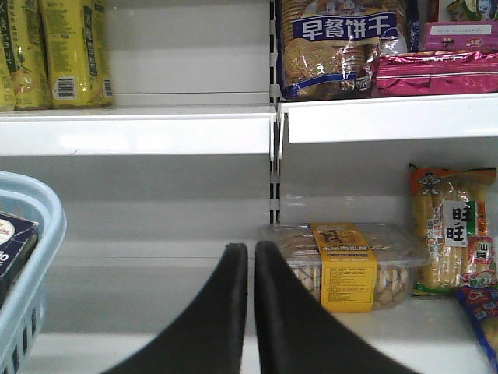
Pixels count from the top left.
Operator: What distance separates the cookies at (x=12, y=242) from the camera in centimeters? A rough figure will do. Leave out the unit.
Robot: 27
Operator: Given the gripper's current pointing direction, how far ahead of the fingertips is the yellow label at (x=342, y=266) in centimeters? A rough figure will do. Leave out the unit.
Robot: 33
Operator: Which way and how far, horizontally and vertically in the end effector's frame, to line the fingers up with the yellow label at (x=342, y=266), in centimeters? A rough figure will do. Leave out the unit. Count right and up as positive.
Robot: (13, -22)
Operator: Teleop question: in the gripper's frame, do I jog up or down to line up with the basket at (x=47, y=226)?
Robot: down
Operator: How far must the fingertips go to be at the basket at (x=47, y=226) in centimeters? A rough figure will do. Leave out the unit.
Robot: 24
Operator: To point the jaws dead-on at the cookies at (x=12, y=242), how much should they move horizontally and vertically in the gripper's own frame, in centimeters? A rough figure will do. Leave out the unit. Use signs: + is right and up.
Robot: (-16, -7)
